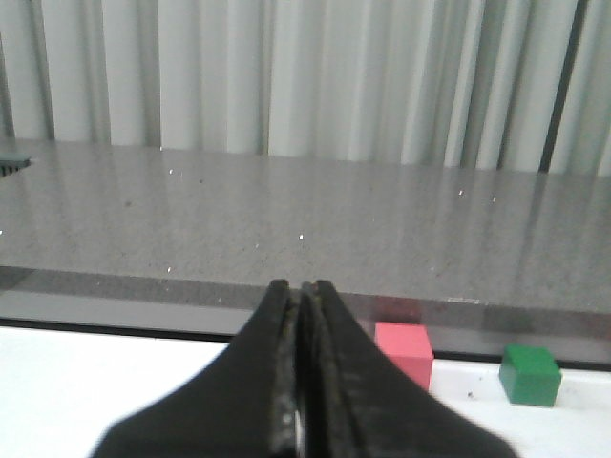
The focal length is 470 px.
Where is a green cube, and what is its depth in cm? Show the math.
Location: (529, 374)
Edges: (527, 404), (533, 348)
Size in the image = √((533 - 527)² + (404 - 348)²) = 56 px
Physical size ≈ 6.4 cm
Depth = focal length × physical size / size in the image = 470 × 6.4 / 56 = 53.7 cm
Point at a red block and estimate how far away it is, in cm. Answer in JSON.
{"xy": [404, 343], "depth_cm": 55.2}
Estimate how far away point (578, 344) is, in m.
0.594
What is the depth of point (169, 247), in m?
0.683
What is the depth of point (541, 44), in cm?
106.5
